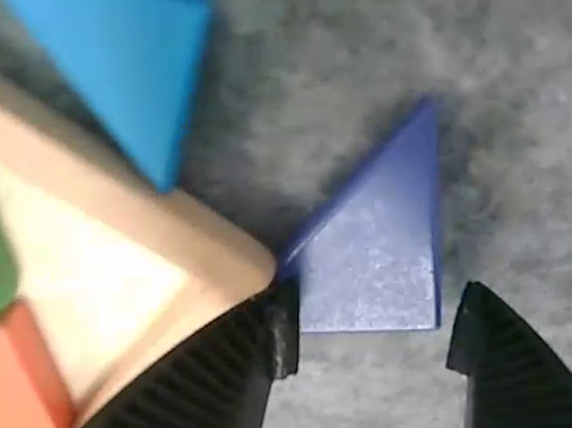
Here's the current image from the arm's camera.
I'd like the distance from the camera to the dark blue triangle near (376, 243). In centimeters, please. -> 11.5 centimetres.
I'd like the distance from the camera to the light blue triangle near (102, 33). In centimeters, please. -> 9.0 centimetres.
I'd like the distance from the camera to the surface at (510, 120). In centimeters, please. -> 10.4 centimetres.
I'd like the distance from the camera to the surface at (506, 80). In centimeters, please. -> 10.0 centimetres.
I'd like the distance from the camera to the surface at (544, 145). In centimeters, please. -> 10.7 centimetres.
